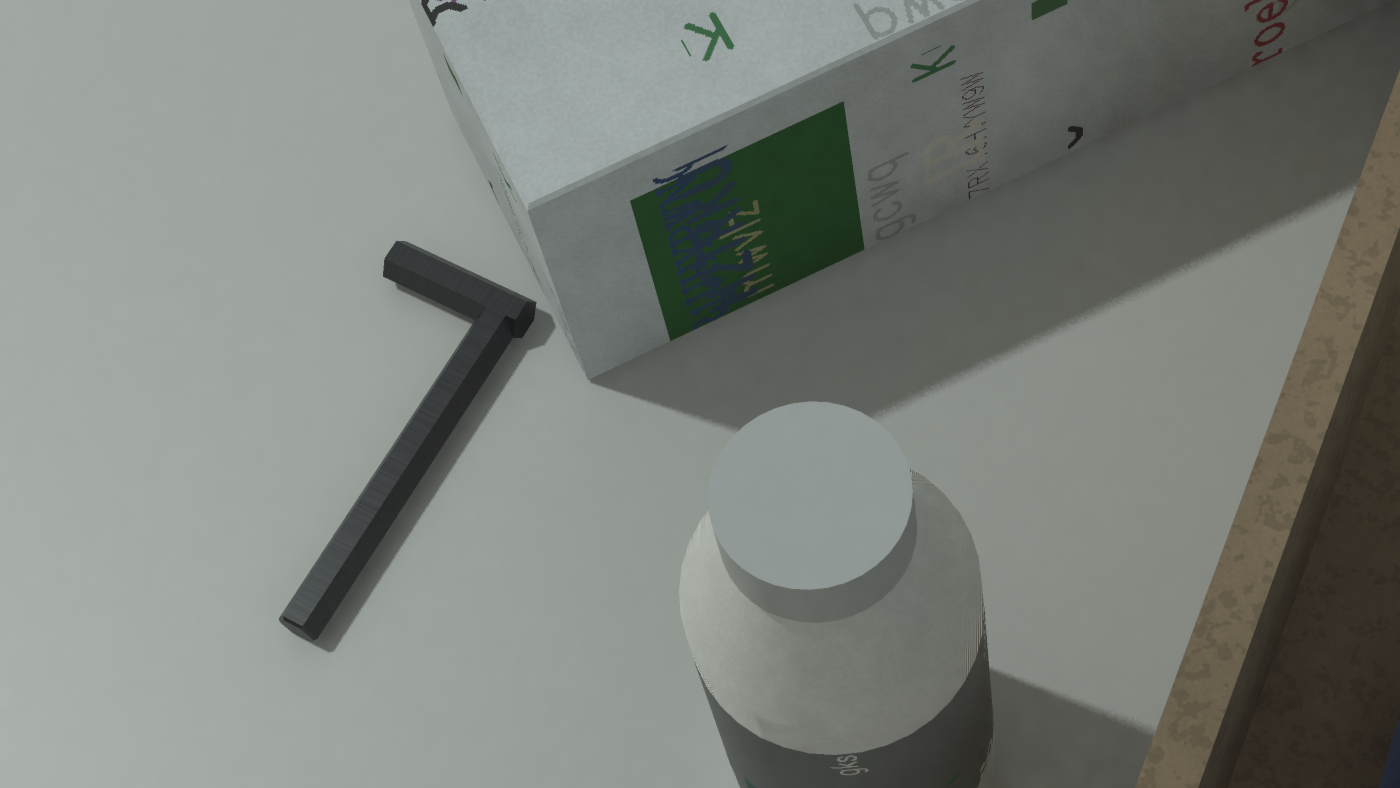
Question: Which is further off, the hex key at (422, 429) or the bottle at (837, 611)?
Answer: hex key

Question: Give me the depth of pixel (468, 163). Measure in cm. Digits only.
Answer: 57.4

Question: distance from camera to pixel (1001, 764) (cm)? Digits only.
Answer: 50.3

Question: How much is the distance from the hex key at (422, 429) to the bottle at (837, 611) (cm)? Digits only.
Answer: 15.5

Question: If I'm looking through this camera, how far away is pixel (1327, 231) (cm)? Digits only.
Answer: 54.2

Question: Estimate the true distance between pixel (1327, 231) and pixel (468, 163). Measure in cm. Digits only.
Answer: 17.4

Question: What distance is pixel (1151, 258) from the camera at (cm)? Digits only.
Answer: 54.4

